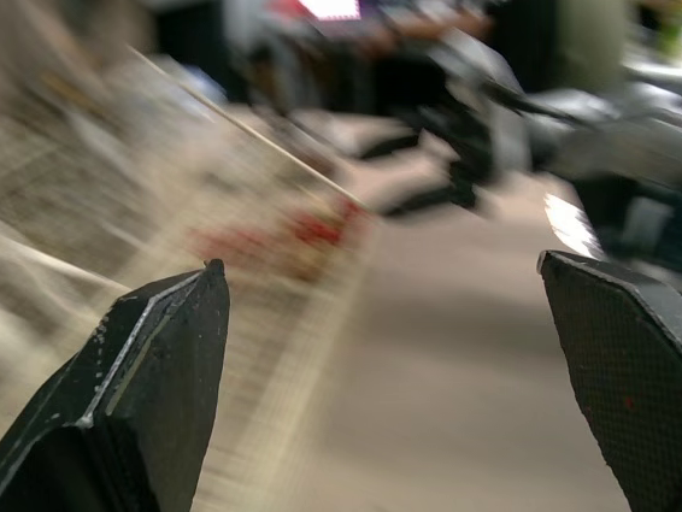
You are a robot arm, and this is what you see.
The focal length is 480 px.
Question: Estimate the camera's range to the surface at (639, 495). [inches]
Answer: 2.8

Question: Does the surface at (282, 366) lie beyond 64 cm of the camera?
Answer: no

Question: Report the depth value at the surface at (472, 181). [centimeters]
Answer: 31.7

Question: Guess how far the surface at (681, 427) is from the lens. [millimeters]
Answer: 63

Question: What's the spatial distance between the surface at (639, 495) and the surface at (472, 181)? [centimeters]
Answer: 26.5

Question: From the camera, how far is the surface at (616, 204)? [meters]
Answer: 0.332

